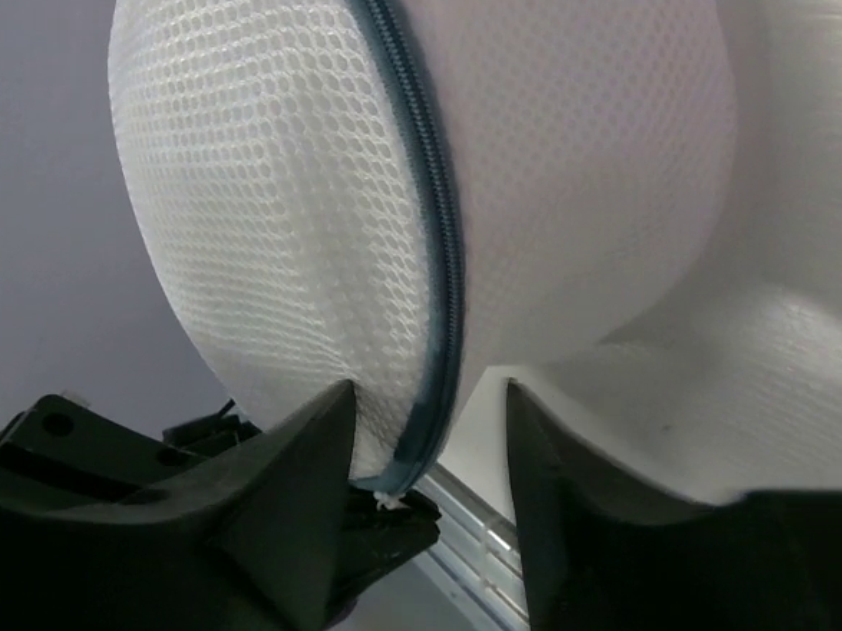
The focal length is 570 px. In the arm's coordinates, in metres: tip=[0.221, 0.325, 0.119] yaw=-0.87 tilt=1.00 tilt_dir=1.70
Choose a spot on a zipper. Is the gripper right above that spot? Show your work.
Zipper: at (419, 443)
Going straight down, the gripper lands at: (667, 307)
Error right in the picture ~ 0.012 m, ignoring height (the point only appears left of the landing spot because of the viewpoint)
Error up in the picture ~ -0.004 m
Picture right, in the arm's axes = (cos(yaw), sin(yaw)) = (cos(-0.87), sin(-0.87)) = (0.645, -0.764)
Picture up, in the arm's axes = (-sin(yaw), cos(yaw)) = (0.764, 0.645)
Move = error right * picture right + error up * picture up = 0.012 * (0.645, -0.764) + (-0.004) * (0.764, 0.645) = (0.005, -0.012) m
Target = tip + move = (0.221, 0.325) + (0.005, -0.012) = (0.226, 0.313) m
Distance to move = sqrt(0.005**2 + (-0.012)**2) = 0.013 m
Lined up (within 0.02 m)? 0.013 < 0.02, so yes
